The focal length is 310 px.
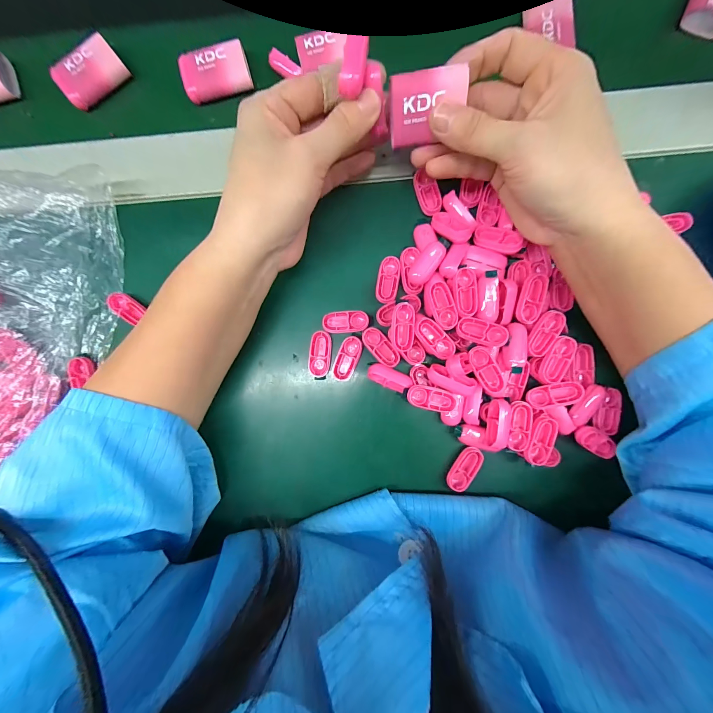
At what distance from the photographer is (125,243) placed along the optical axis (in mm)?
236

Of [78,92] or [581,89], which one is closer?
[581,89]

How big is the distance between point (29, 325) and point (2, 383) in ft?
0.137

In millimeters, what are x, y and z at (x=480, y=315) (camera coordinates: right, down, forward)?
(87, -29, 216)

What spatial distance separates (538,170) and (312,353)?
171 millimetres

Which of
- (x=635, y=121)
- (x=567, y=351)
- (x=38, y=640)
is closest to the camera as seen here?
(x=38, y=640)

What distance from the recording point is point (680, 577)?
141 millimetres

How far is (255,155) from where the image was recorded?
0.521ft

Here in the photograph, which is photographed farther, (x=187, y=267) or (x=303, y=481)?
(x=303, y=481)

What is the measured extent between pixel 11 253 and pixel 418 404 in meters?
0.285

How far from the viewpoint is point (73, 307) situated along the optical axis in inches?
8.86

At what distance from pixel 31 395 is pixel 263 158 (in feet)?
0.741

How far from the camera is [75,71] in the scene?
235mm

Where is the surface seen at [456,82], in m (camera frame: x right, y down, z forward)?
(0.054, -0.148, 0.166)

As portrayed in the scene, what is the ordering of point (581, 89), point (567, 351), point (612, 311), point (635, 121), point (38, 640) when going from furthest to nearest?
point (635, 121) > point (567, 351) > point (612, 311) > point (581, 89) > point (38, 640)

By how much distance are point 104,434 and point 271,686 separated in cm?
14.6

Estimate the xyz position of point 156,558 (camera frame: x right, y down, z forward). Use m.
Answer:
(-0.115, 0.116, 0.176)

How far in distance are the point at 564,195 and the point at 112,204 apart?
29.5 centimetres

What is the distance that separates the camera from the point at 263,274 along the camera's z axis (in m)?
0.185

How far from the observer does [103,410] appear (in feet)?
0.542

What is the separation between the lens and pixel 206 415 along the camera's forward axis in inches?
8.91

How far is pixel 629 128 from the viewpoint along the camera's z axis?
247 mm
